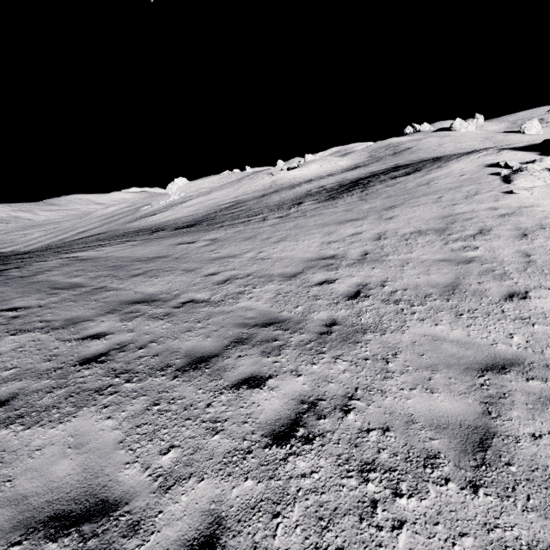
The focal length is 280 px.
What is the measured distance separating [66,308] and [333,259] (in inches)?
322

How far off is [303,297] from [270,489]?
182 inches

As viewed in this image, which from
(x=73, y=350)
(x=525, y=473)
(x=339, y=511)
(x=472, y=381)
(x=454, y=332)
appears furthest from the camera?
(x=73, y=350)

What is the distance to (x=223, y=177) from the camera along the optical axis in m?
59.3

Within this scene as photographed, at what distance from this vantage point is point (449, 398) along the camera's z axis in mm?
3832

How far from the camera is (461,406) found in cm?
369

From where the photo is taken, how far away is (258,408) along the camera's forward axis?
3875 millimetres

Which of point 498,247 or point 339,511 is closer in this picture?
point 339,511

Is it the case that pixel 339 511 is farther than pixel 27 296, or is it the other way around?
pixel 27 296

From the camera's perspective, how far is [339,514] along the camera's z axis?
2.65 m

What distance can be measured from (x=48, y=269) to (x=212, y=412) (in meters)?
14.4

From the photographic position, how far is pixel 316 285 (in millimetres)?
7617

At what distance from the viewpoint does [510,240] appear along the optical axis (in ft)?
26.8

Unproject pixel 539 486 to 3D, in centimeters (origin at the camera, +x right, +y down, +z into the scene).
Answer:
(264, 211, 274)

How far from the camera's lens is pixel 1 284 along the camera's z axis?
11.2 metres

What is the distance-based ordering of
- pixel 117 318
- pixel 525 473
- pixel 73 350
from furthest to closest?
pixel 117 318
pixel 73 350
pixel 525 473

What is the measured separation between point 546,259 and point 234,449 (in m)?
8.54

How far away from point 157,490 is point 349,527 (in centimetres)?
199

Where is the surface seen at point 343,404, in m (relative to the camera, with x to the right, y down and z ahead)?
(0.96, 1.82, 3.86)

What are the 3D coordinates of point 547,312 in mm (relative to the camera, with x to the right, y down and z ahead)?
(5255, 720, 5297)

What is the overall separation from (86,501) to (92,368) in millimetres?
2652

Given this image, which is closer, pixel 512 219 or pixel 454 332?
pixel 454 332

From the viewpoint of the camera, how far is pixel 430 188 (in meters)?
14.8
